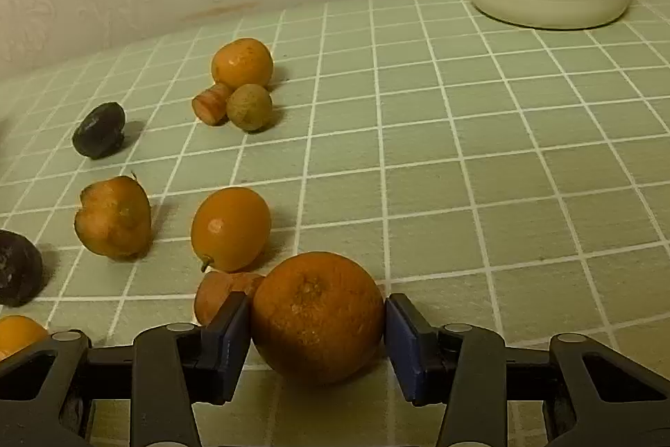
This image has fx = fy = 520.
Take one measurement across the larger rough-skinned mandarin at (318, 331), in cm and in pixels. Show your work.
Physical span ≈ 3.5 cm
Edge pixels: (318, 252), (318, 384)
Span in the image = 384 - 252 = 132 px
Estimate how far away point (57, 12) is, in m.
0.475
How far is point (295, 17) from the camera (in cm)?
42.0
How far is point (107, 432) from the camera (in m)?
0.145
